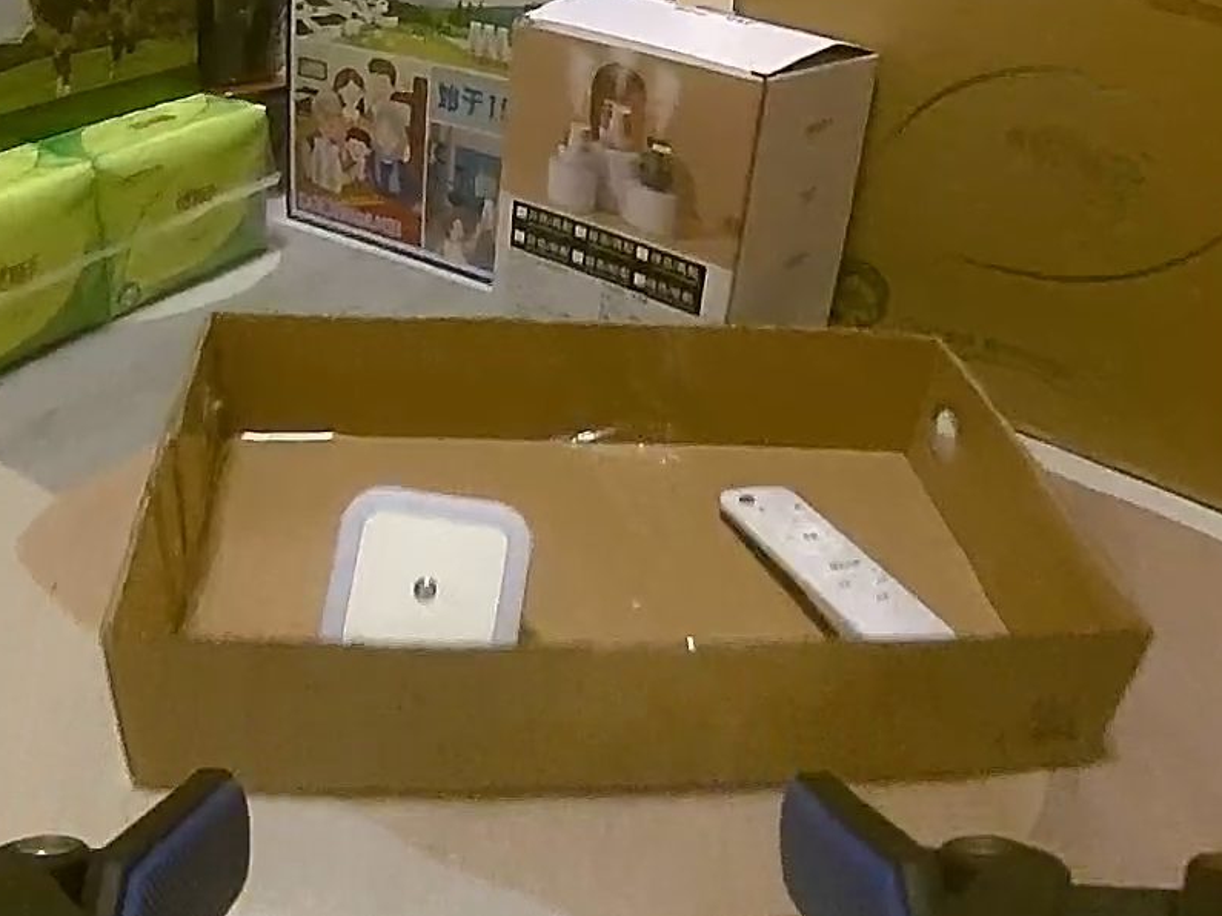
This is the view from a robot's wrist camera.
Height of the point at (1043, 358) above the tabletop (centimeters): 4.2
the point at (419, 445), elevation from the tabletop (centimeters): 0.0
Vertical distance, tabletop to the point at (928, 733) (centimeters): 2.3
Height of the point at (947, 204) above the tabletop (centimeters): 10.4
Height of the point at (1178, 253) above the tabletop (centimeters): 12.1
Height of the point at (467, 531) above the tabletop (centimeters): 5.2
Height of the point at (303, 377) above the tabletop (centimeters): 3.2
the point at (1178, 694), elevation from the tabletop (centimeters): 0.0
